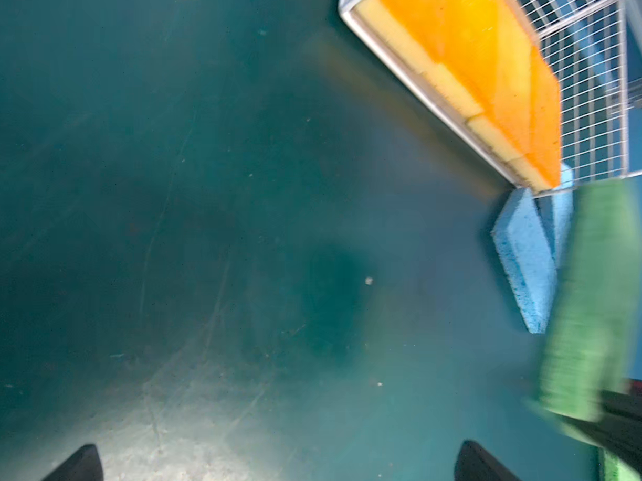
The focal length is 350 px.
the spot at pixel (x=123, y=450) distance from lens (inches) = 4.9
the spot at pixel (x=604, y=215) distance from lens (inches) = 7.5
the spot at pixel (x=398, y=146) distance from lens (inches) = 10.4
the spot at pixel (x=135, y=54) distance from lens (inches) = 5.6
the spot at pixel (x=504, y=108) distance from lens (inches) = 12.1
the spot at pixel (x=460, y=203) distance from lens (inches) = 12.6
